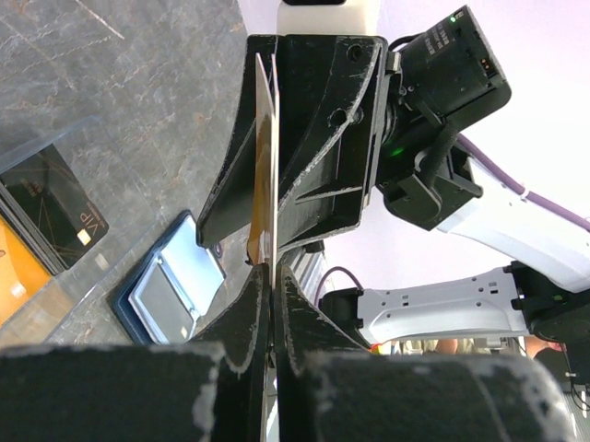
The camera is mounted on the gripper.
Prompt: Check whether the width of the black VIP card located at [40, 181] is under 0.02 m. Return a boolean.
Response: False

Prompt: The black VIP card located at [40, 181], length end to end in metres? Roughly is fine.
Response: Around 0.08 m

